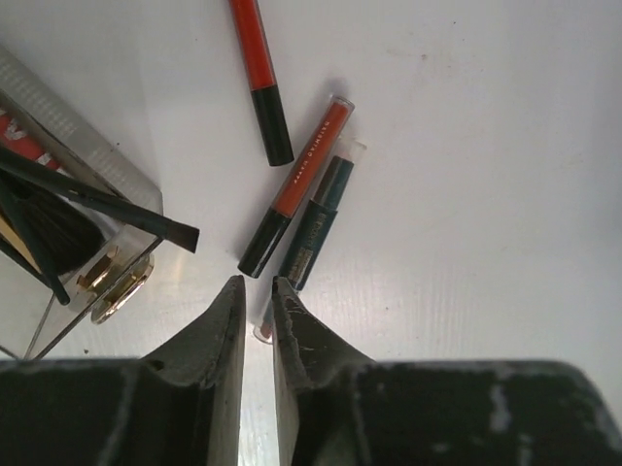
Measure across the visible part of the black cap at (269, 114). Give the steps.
Real size ≈ 3.8 cm
Endpoints: (263, 87), (282, 164)
Apparent size = √((282 − 263)² + (164 − 87)²) = 79 px
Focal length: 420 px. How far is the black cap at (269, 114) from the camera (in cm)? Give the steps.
Distance from the camera = focal length × real size ÷ apparent size = 420 × 3.8 ÷ 79 = 20.2 cm
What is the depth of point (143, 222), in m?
0.154
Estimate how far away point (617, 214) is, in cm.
28.0
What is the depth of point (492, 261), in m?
0.272
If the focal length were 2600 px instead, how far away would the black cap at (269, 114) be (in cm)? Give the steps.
Distance from the camera = focal length × real size ÷ apparent size = 2600 × 3.8 ÷ 79 = 125.1 cm
